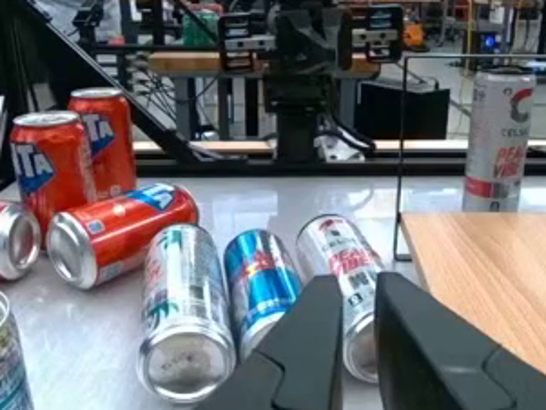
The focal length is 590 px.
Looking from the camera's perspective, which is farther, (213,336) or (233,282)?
(233,282)

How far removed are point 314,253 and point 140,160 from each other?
40.9cm

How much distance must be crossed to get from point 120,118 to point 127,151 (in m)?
0.04

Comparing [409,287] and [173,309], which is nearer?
[409,287]

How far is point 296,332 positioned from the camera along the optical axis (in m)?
0.08

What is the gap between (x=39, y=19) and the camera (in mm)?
733

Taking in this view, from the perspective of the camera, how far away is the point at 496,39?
4.28 m

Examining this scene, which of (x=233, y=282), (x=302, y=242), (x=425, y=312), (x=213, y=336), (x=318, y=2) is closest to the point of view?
(x=425, y=312)

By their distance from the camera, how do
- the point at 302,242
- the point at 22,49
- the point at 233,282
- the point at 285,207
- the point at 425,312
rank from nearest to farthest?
the point at 425,312 < the point at 233,282 < the point at 302,242 < the point at 285,207 < the point at 22,49

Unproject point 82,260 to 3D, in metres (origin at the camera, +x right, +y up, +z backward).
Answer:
(-0.149, -0.044, -0.467)

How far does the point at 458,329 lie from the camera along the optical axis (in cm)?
7.8

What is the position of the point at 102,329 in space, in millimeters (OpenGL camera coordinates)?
(-122, -90, -426)

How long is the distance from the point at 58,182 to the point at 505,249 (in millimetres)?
375

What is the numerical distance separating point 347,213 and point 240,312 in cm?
28.3

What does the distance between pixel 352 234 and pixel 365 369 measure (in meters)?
0.11

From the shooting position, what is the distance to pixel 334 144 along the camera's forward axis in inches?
32.15

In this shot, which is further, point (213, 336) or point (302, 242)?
point (302, 242)

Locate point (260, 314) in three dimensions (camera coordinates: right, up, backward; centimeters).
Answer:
(-0.7, -6.7, -36.0)

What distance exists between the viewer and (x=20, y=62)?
0.76 meters

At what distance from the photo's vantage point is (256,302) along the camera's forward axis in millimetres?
373

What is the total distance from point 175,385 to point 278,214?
0.32 meters

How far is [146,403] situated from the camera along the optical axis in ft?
1.14

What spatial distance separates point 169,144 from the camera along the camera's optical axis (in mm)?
782
